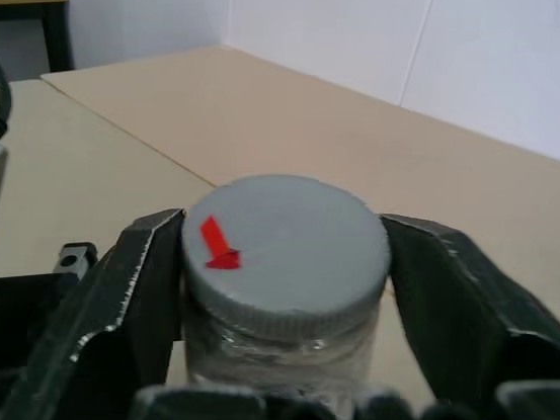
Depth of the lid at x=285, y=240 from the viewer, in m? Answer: 0.085 metres
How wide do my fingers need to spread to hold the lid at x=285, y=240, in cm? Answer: 4.1 centimetres
